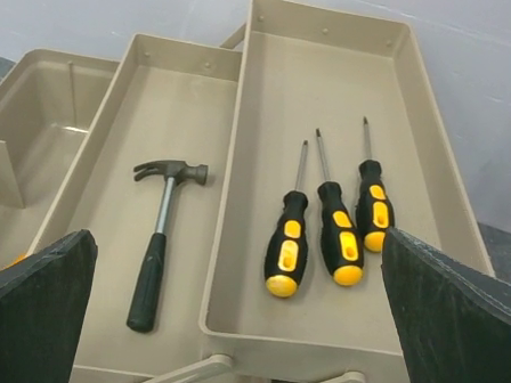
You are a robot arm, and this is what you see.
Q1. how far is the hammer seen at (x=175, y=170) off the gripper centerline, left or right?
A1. 5.8 cm left.

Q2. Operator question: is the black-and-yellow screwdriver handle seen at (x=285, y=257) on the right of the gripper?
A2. Yes.

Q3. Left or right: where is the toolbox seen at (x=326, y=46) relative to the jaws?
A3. Right.

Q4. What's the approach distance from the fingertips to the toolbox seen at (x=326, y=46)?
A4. About 36.9 cm.

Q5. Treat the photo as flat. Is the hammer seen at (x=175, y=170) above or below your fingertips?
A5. Above.

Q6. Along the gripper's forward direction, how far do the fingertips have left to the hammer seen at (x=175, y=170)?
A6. About 20.4 cm.

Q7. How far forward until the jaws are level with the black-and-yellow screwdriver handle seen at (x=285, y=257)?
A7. About 7.1 cm.

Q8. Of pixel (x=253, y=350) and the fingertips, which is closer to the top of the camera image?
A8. The fingertips.

